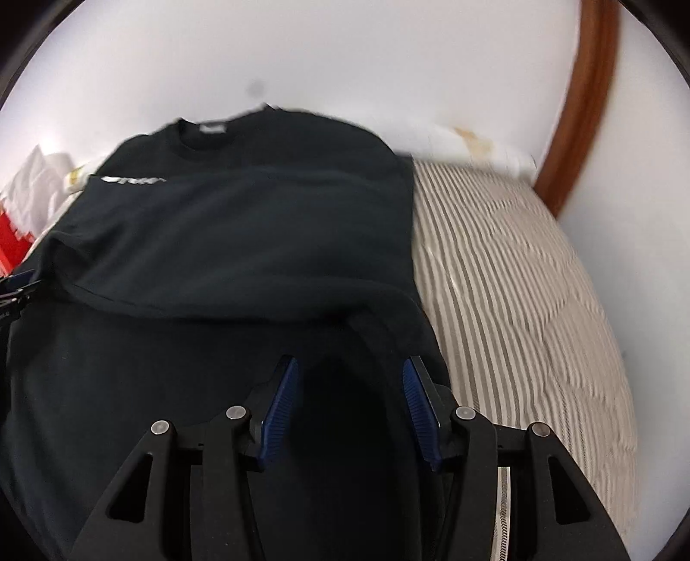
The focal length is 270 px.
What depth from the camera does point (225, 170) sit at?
0.248m

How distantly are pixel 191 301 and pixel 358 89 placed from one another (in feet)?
1.068

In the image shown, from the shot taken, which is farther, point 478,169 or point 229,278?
point 478,169

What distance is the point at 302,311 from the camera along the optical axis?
0.485ft

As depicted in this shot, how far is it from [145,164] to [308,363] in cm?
34.6

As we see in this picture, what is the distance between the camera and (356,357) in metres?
0.145

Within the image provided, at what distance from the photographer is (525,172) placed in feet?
0.969

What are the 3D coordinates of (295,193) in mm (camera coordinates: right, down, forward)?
(-45, -82, 205)

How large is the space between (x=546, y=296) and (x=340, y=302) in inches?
7.31

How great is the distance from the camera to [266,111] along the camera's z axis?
0.268 meters

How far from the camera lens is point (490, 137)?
0.316 meters

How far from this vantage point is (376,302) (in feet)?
0.478

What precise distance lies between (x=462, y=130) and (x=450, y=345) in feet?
1.073

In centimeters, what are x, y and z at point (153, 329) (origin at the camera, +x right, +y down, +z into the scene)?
(-13.4, 2.4, 14.6)

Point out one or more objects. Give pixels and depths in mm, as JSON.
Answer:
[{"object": "striped bed", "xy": [518, 301], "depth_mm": 186}, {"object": "white pillow", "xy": [479, 146], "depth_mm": 291}, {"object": "black T-shirt", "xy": [242, 241], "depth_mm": 171}]

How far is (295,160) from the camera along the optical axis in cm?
25.1

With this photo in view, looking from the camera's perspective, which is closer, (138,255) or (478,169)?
(138,255)

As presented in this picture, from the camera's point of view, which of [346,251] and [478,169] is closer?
[346,251]
